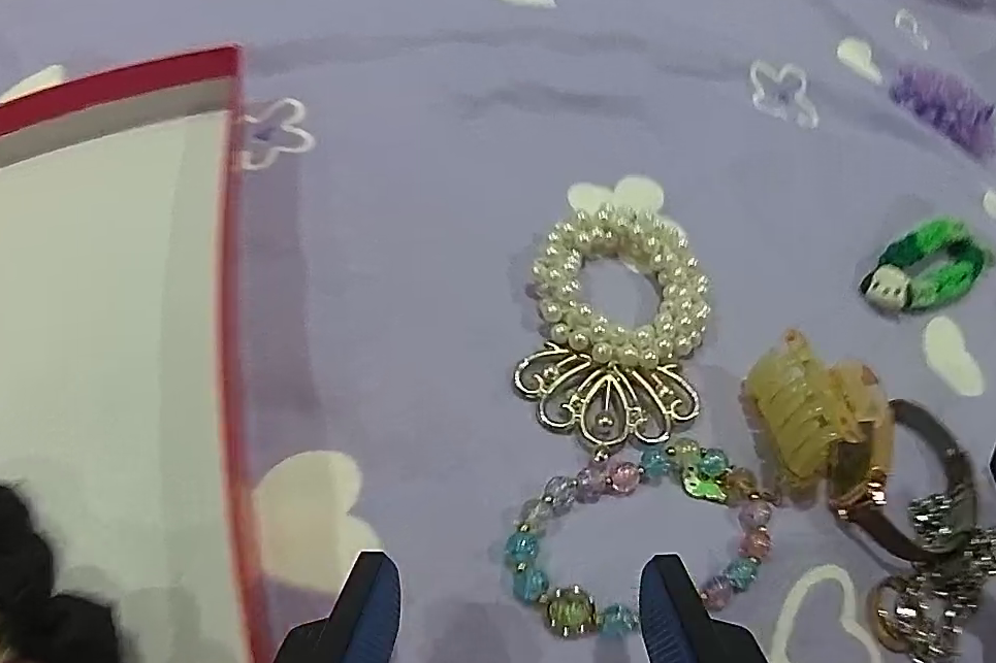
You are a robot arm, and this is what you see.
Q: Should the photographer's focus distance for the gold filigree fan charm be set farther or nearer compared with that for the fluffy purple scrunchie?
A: nearer
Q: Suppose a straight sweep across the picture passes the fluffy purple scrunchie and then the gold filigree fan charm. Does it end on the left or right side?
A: left
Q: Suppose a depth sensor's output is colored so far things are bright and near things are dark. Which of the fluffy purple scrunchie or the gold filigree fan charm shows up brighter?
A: the fluffy purple scrunchie
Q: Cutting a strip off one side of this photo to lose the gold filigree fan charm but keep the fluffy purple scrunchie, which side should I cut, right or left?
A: left
